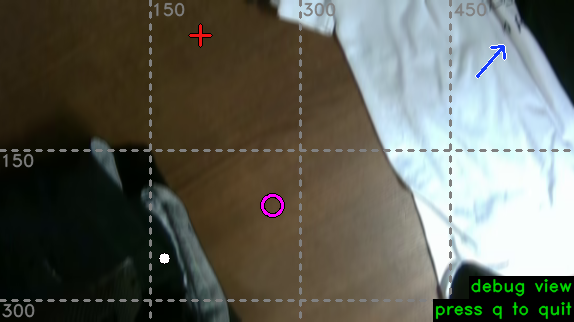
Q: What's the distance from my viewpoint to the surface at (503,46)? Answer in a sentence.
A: The surface at (503,46) sits 348 mm from the camera.
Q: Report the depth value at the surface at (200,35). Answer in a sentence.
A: The distance between the lens and the surface at (200,35) is 344 mm.
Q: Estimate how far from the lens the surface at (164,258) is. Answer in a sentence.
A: Measured from the camera, the surface at (164,258) is 342 mm away.
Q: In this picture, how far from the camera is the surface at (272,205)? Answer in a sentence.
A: The estimated depth of the surface at (272,205) from the camera is 367 mm.
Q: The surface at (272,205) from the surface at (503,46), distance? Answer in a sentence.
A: As the crow flies, the surface at (272,205) to the surface at (503,46) is 298 mm.
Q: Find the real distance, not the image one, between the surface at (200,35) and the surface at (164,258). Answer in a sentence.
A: The vector from the surface at (200,35) to the surface at (164,258) has a length of 228 mm.
